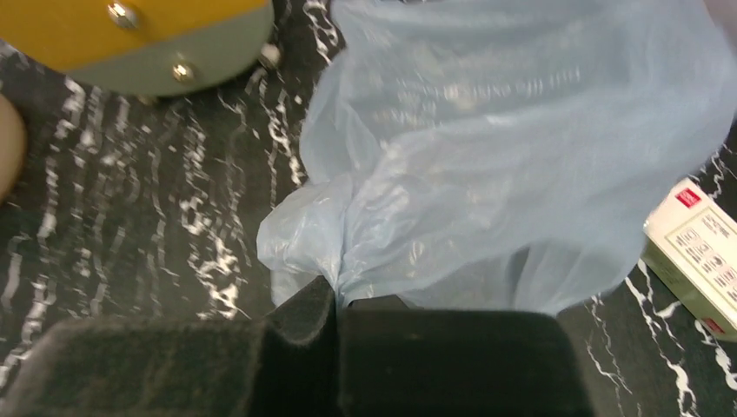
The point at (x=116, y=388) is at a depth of 2.9 centimeters.
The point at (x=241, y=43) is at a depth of 36.7 centimeters.
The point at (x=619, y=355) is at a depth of 29.8 centimeters.
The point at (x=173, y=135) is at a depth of 43.1 centimeters.
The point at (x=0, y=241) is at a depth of 43.4 centimeters.
